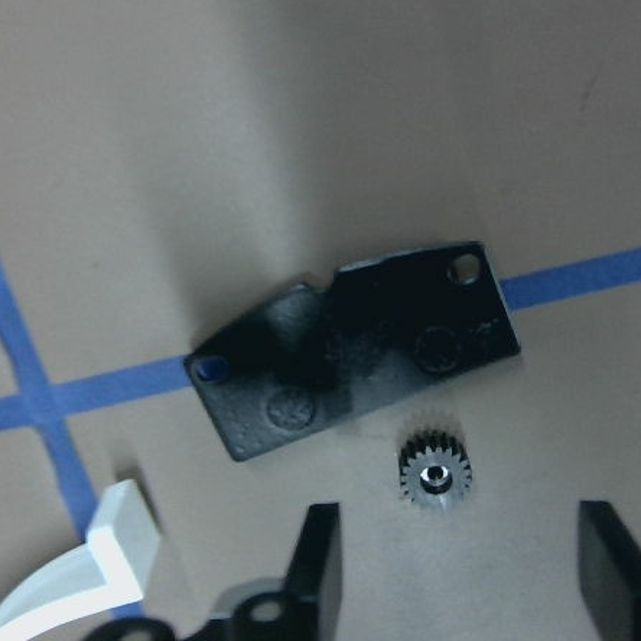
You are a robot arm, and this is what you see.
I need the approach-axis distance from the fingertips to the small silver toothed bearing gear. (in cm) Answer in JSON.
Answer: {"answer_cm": 4.1}
